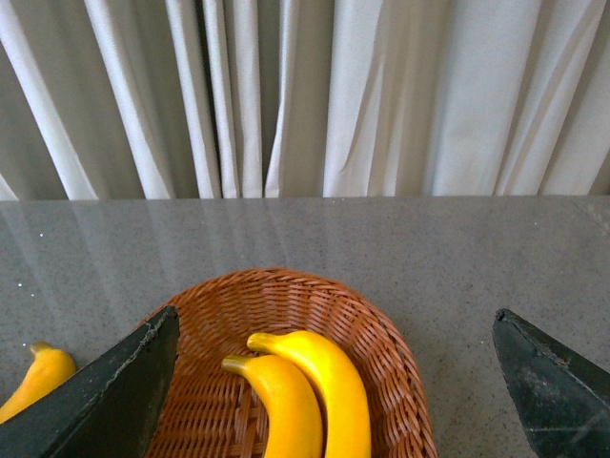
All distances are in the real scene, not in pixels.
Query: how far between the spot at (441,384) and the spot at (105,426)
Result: Somewhere around 339 mm.
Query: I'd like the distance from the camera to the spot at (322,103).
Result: Its depth is about 580 mm.
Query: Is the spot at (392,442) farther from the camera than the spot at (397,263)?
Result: No.
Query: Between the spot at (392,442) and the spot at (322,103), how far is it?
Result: ~470 mm
